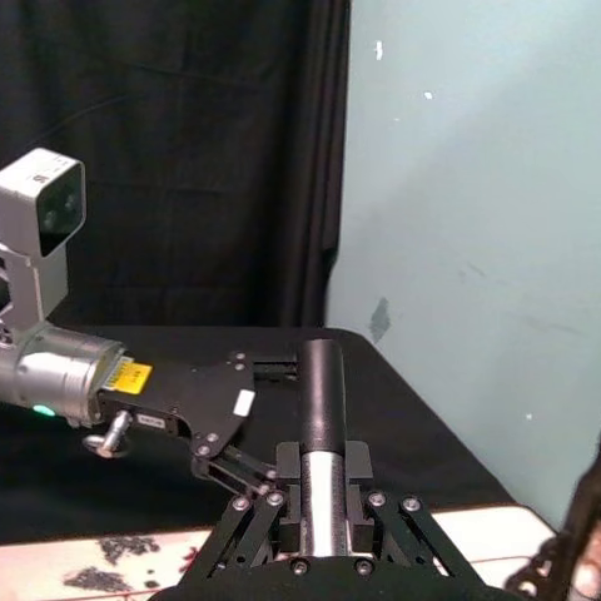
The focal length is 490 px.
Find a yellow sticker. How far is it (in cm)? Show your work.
Location: (130, 378)
Opposite edges: (122, 392), (136, 364)
Size in pixels = √((136 - 122)² + (392 - 364)²) = 31 px
Physical size ≈ 2.2 cm
Depth = focal length × physical size / size in pixels = 490 × 2.2 / 31 = 34.8 cm
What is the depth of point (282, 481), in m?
0.142
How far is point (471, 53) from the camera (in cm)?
55.8
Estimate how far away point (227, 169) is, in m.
0.916
